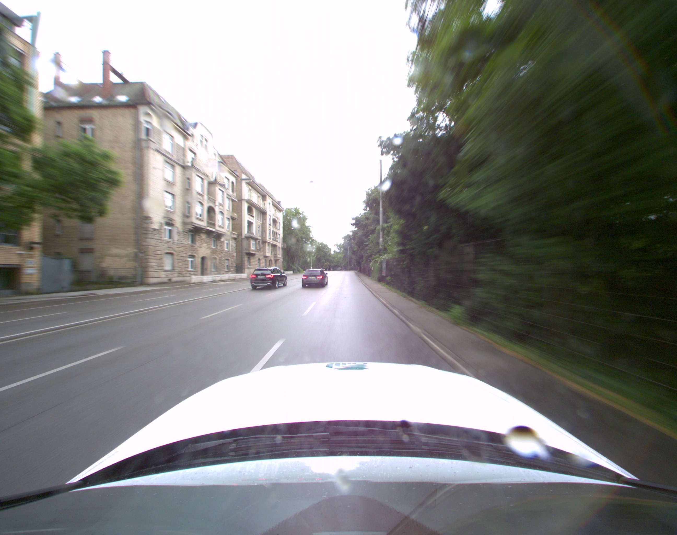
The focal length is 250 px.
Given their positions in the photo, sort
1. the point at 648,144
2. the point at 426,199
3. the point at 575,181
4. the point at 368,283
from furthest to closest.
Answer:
the point at 368,283
the point at 426,199
the point at 575,181
the point at 648,144

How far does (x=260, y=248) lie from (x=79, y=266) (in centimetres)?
3225

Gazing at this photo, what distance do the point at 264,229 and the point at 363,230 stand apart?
2816 centimetres

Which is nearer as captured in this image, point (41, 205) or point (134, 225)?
point (41, 205)

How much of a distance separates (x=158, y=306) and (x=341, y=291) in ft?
30.5

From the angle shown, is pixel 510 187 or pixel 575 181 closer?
pixel 575 181

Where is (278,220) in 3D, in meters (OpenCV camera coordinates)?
(-17.18, -11.96, 67.23)

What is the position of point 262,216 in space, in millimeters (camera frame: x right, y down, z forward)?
(-18434, -11285, 58096)

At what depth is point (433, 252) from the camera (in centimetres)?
812

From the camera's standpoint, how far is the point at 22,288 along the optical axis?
758 inches

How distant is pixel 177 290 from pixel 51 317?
10.6 m

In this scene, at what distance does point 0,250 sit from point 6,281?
2.71 meters

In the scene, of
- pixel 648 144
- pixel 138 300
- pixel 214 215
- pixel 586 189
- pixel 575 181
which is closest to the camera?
pixel 648 144

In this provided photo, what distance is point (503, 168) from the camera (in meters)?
2.69

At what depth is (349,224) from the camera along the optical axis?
138 feet

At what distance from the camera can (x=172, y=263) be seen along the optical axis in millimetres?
28939

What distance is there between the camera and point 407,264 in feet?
40.2

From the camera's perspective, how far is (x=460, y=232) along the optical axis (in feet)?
27.8

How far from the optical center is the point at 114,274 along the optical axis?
24.6 metres

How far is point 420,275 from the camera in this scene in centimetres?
985

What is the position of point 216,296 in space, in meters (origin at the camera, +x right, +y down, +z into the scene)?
(-6.80, 1.62, 13.64)

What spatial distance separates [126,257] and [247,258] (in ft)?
79.8

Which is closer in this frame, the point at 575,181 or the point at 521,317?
the point at 575,181
